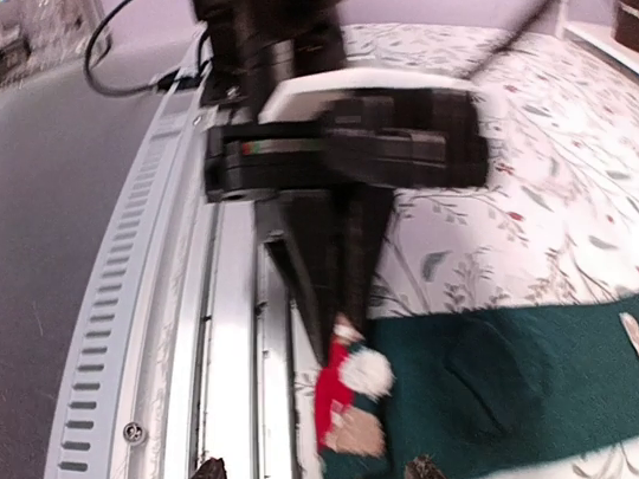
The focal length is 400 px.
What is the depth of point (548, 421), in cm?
15.6
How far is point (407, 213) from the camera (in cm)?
25.5
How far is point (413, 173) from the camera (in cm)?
8.3
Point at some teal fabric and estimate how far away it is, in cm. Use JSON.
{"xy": [512, 387], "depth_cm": 16.6}
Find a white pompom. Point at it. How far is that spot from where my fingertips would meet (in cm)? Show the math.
Where the fingertips would meet: pixel (316, 475), depth ≈ 9.3 cm
White pompom: pixel (365, 369), depth ≈ 15.3 cm
Ahead = object depth - fingertip depth = 15.3 - 9.3 = 6.0 cm
Right of the fingertips ≈ 2.0 cm
Down from the fingertips ≈ -1.3 cm
Distance = √(ahead² + right² + down²) = √(6.0² + 2.0² + (-1.3)²) = 6.5 cm
